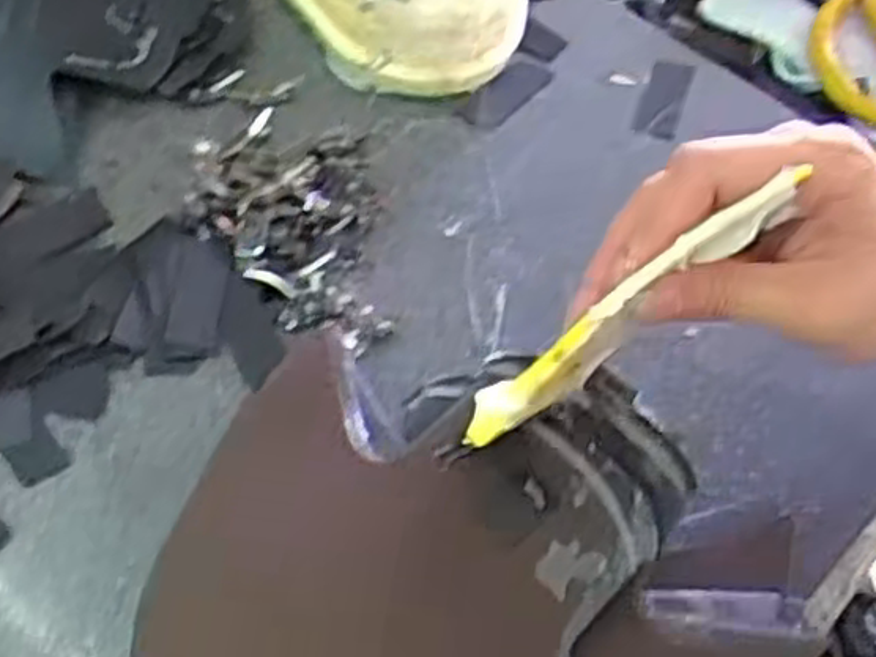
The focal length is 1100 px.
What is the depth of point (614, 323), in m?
0.332
